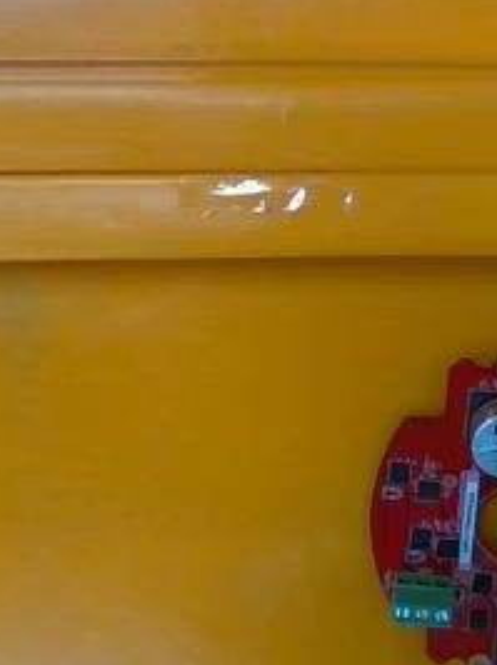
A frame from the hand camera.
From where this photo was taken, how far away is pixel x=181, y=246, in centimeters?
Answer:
About 18.1 cm.
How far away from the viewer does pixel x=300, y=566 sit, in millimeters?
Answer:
About 264 mm.
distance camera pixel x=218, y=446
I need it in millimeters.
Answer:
About 257 mm.
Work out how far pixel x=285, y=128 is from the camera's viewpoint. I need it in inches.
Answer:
About 6.9 in.
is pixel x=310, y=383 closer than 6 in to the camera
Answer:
No.
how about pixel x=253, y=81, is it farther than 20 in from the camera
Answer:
No.
